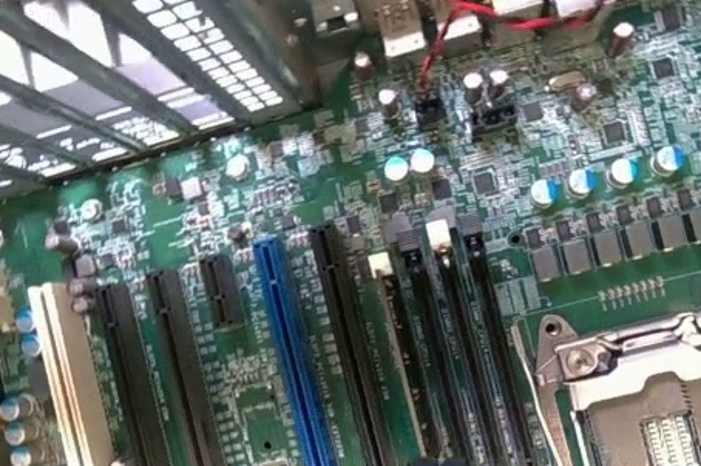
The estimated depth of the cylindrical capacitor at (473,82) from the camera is 19.6 centimetres.
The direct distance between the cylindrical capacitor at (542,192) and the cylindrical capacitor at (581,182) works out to 1.3 centimetres.
